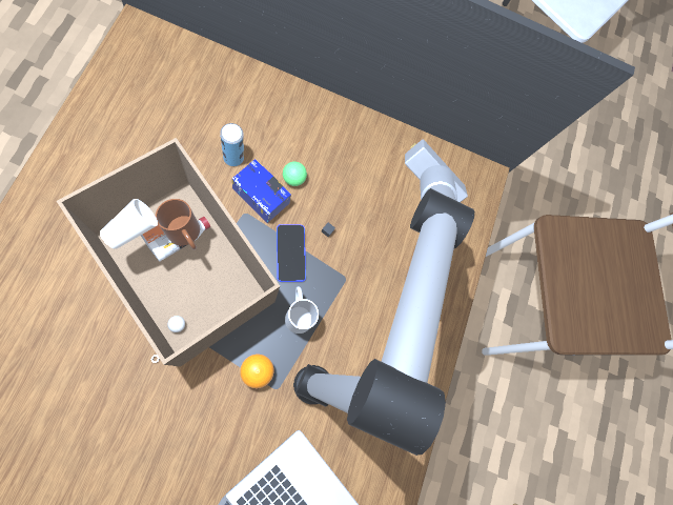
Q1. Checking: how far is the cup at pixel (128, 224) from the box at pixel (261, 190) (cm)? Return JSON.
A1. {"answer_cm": 33.2}

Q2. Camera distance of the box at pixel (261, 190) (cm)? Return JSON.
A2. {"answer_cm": 115.5}

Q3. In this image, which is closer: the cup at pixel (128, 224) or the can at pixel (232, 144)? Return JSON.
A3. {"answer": "cup"}

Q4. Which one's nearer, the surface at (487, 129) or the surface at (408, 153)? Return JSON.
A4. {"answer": "surface at (408, 153)"}

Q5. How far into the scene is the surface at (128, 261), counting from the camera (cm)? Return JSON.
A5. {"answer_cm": 112.4}

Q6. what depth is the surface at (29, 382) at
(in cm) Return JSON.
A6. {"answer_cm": 102.9}

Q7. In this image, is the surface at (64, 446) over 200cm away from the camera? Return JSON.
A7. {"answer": false}

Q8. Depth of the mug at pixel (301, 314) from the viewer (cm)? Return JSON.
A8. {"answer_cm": 116.2}

